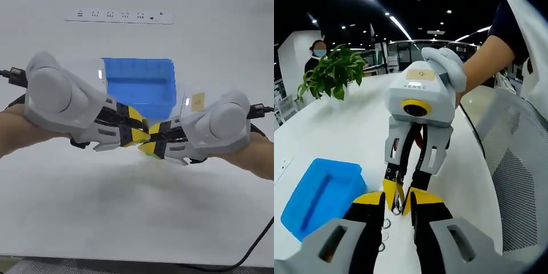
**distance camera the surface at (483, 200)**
17.3 cm.

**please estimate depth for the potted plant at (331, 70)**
37.8 cm.

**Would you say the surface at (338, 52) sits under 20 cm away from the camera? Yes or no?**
No.

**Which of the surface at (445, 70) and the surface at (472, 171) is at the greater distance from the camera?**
The surface at (472, 171).

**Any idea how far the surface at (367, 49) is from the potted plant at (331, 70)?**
512.1 cm.

